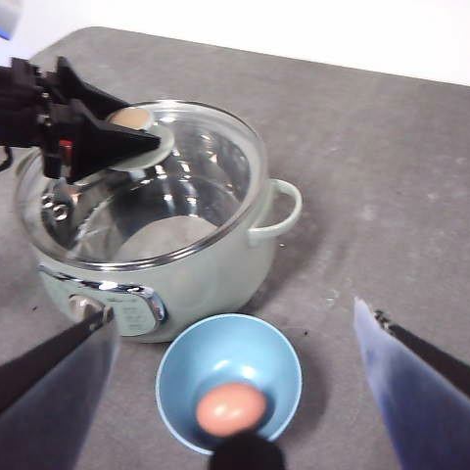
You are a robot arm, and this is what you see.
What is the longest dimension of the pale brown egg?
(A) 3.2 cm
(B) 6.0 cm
B
